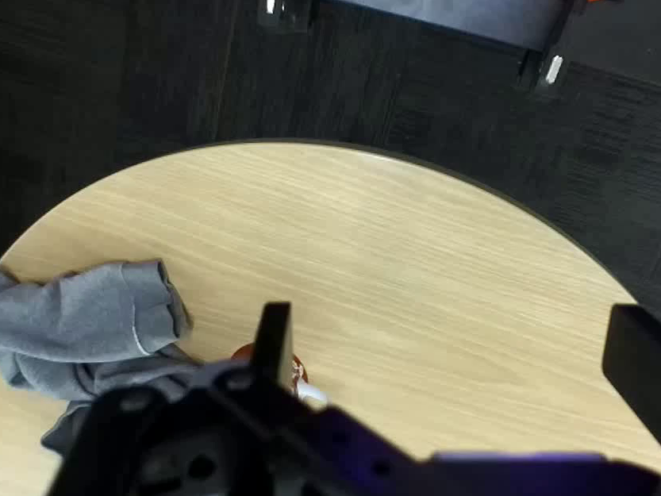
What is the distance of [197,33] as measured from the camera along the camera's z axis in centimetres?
126.6

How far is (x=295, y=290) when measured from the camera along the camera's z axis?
1.927 ft

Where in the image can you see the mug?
(300, 371)

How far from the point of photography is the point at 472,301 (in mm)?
561

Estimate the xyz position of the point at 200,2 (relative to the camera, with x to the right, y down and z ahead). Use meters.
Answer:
(-0.274, -0.516, 1.241)

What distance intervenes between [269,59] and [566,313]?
92.3 cm

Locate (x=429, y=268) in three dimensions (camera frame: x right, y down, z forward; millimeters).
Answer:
(95, 20, 557)

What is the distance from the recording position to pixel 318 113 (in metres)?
1.285

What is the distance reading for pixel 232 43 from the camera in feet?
4.136

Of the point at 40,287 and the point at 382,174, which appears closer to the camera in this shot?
the point at 382,174

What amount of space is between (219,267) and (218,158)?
11.2cm

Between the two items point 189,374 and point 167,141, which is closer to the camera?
point 189,374

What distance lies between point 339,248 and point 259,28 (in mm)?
834

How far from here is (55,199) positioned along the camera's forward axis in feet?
4.837

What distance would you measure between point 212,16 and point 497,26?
36.07 inches

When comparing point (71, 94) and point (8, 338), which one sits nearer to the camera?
point (8, 338)

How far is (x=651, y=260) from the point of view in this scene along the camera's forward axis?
127.5cm

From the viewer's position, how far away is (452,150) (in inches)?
49.88
